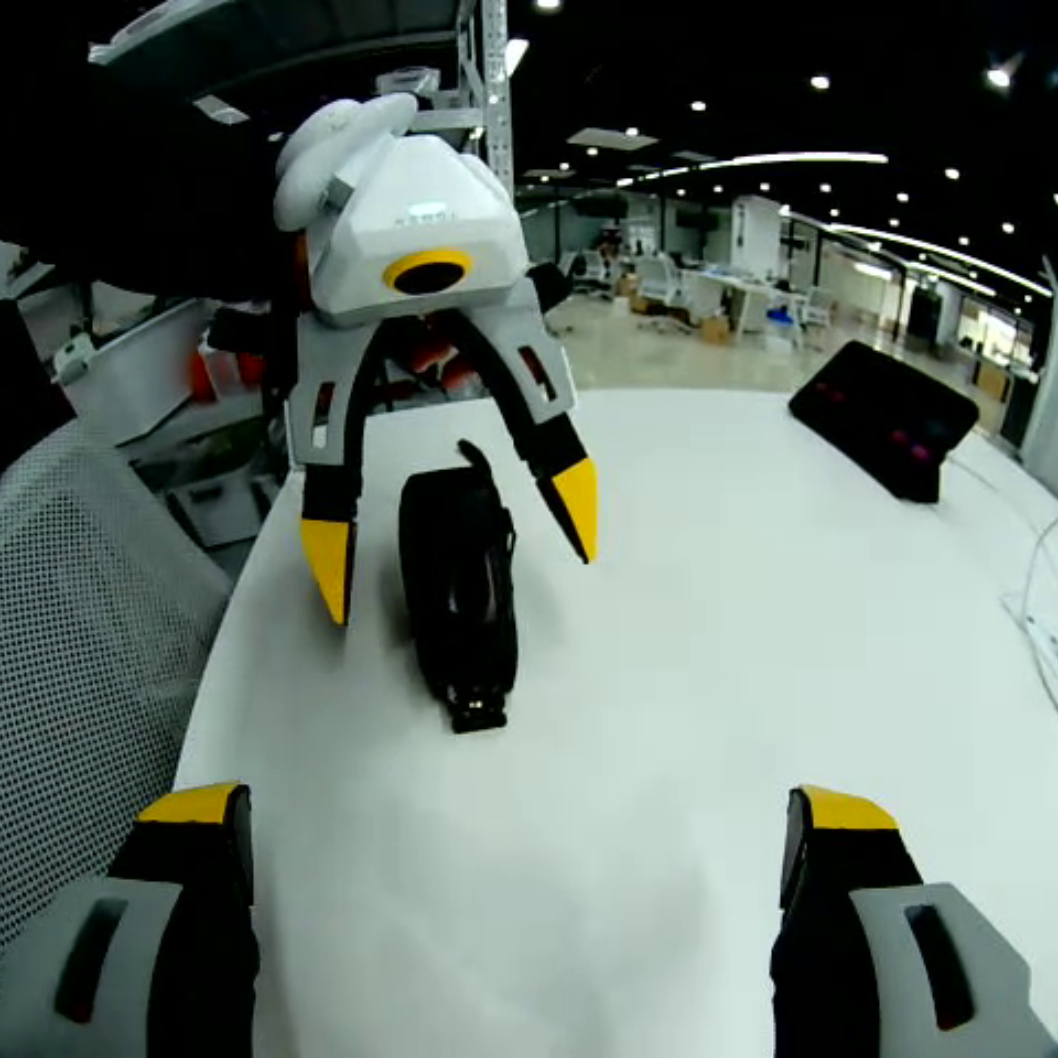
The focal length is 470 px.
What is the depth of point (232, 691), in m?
0.21
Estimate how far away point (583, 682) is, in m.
0.22
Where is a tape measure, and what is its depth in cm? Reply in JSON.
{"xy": [463, 585], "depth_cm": 18.6}
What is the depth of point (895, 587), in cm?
25.3
